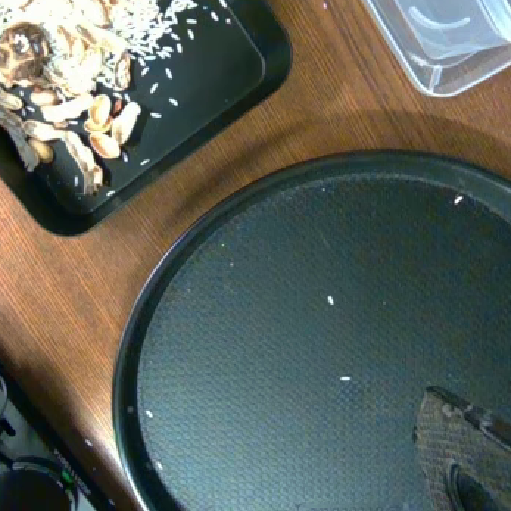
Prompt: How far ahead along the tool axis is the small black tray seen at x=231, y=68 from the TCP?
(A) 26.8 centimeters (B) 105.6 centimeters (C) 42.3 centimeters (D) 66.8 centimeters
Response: A

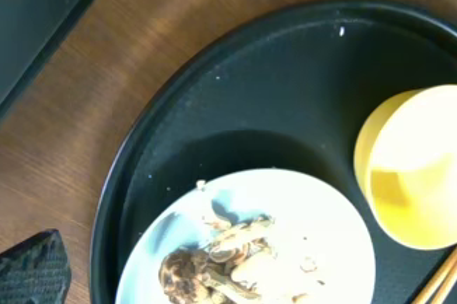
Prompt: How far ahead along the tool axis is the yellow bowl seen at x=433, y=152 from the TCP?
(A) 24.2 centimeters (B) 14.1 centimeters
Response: A

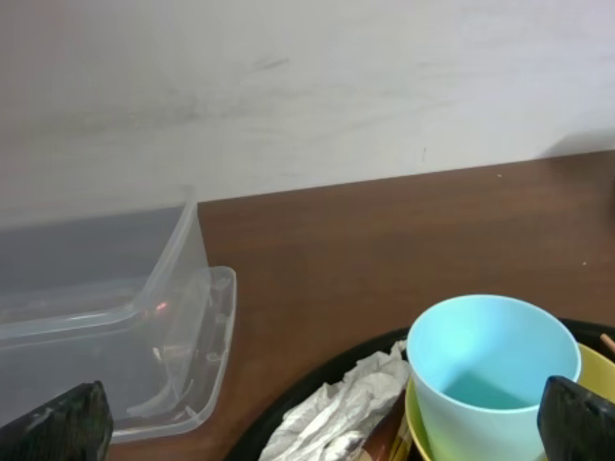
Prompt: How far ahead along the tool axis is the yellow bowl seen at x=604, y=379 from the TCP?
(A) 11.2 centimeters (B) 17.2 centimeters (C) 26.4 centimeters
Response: A

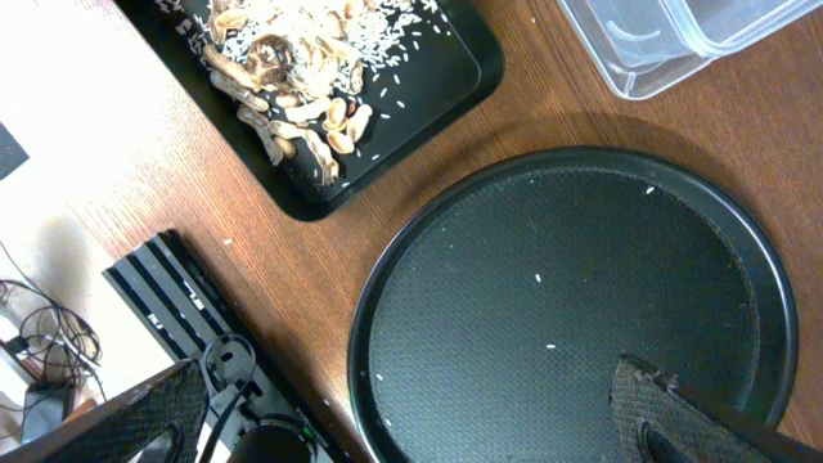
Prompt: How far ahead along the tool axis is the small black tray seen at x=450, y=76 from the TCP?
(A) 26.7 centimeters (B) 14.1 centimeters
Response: A

